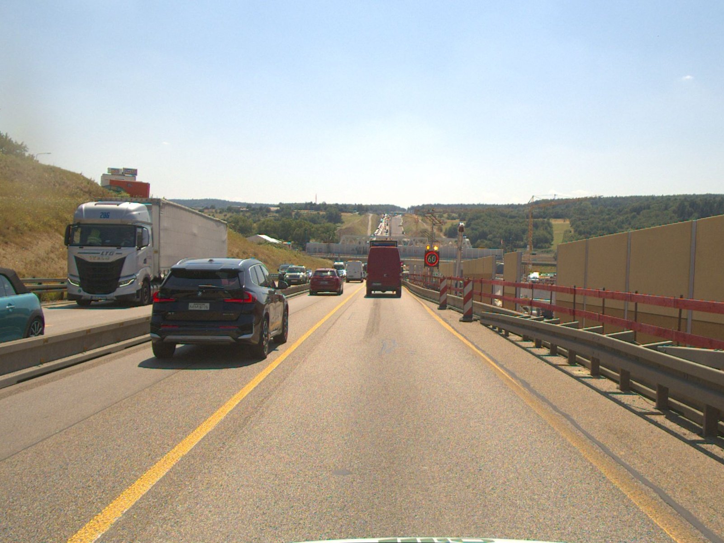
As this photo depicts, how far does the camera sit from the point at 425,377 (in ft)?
33.8

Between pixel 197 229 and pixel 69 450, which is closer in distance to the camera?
pixel 69 450

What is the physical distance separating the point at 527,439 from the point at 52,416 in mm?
4717

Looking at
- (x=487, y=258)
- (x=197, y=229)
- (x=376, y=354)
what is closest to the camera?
(x=376, y=354)

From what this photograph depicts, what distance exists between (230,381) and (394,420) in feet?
10.9

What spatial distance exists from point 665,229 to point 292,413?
16.3 meters

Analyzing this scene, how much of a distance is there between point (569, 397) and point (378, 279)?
30490mm

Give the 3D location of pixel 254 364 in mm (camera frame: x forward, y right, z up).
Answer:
(11657, -1695, -1391)

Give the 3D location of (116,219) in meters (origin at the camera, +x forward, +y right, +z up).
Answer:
(27.49, -9.08, 1.83)

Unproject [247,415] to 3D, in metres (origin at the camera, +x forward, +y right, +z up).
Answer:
(7.57, -1.17, -1.41)

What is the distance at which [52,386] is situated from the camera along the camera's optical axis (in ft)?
30.7

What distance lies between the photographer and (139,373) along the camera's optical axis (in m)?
10.6

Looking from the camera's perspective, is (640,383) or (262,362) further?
(262,362)

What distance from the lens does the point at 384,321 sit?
67.7ft

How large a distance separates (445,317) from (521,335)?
5.75 metres

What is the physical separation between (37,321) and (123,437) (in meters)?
6.66

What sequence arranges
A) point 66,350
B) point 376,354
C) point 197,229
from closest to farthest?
1. point 66,350
2. point 376,354
3. point 197,229

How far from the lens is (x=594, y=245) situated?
91.2 feet

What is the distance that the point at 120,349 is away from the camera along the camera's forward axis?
13205 millimetres

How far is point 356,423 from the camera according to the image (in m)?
7.26

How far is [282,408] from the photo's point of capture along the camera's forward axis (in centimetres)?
801

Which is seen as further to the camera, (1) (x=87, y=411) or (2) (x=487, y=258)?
(2) (x=487, y=258)

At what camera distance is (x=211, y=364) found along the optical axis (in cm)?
1151
